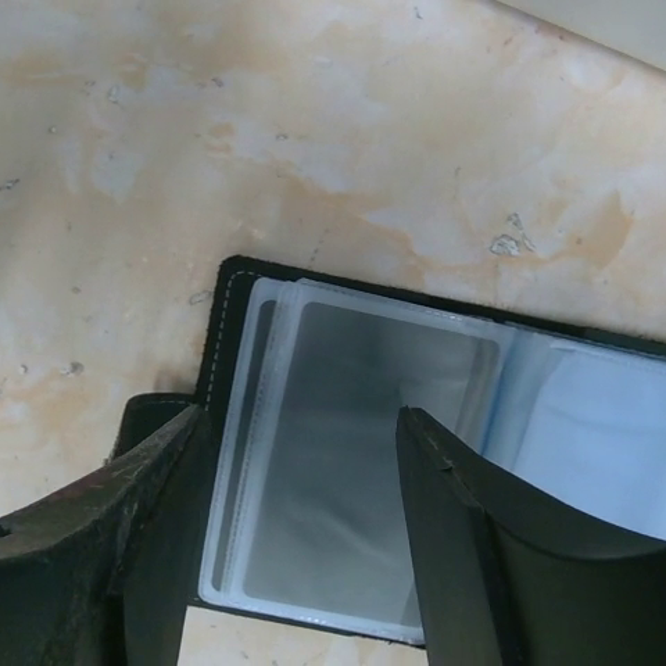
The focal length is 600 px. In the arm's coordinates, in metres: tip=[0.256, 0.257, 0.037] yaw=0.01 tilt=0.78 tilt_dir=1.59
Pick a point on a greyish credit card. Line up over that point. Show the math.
Greyish credit card: pixel (372, 389)
Spot straight below the gripper: (308, 407)
Gap right in the image ≈ 0.018 m
Gap up in the image ≈ 0.006 m
Image right, in the arm's axes = (cos(yaw), sin(yaw)) = (cos(0.01), sin(0.01)) = (1.000, 0.010)
Image up, in the arm's axes = (-sin(yaw), cos(yaw)) = (-0.010, 1.000)
Move = gap right × image right + gap up × image up = 0.018 × (1.000, 0.010) + 0.006 × (-0.010, 1.000) = (0.018, 0.006) m
Goal = tip + move = (0.256, 0.257) + (0.018, 0.006) = (0.274, 0.263) m
Distance to move = √(0.018² + 0.006²) = 0.019 m
Lined up before moving (within 0.02 m)? 0.019 < 0.02, so yes
